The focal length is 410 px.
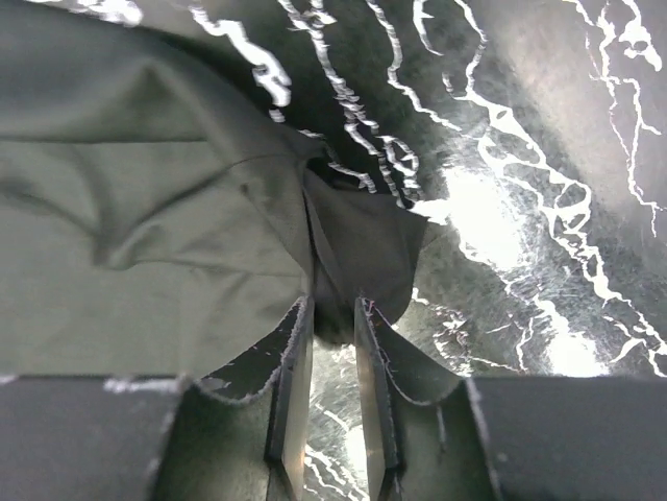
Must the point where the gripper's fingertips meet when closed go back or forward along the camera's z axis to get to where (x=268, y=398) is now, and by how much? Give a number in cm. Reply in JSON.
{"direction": "back", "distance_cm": 7.8}

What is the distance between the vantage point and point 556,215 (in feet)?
0.762

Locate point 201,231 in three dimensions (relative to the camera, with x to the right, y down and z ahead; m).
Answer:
(-0.086, -0.015, 0.257)

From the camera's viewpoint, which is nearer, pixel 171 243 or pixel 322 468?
pixel 171 243

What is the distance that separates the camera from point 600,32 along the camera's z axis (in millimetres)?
193

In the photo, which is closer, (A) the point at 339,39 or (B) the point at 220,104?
(B) the point at 220,104

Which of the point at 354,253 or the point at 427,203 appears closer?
the point at 354,253

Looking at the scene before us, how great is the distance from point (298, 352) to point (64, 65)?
0.189 metres

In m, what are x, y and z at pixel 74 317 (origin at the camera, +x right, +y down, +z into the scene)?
(-0.210, 0.050, 0.322)

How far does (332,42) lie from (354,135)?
1.92 inches

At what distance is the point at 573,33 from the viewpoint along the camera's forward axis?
0.639 ft

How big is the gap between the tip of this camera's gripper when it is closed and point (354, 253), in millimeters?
50

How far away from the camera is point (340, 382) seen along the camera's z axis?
0.309 m

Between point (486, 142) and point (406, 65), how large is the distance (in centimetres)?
5.9

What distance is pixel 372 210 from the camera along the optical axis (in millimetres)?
188

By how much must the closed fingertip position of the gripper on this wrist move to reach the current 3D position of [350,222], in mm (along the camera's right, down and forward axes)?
(8, -34, 39)

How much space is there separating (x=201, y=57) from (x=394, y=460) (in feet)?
0.748

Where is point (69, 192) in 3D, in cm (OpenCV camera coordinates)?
(-18.2, -4.2, 27.5)

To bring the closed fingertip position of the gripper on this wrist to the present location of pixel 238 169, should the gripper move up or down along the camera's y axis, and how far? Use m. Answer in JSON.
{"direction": "up", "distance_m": 0.057}

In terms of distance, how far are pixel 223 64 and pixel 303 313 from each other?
0.163 metres

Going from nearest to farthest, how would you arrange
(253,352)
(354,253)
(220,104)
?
(253,352) < (220,104) < (354,253)

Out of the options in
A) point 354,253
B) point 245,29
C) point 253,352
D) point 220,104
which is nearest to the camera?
point 253,352

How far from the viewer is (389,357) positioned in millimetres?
93

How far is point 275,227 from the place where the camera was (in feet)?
0.632

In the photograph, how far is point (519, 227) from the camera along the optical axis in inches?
9.39

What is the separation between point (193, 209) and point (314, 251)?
0.099 m

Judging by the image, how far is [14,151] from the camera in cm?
26.7
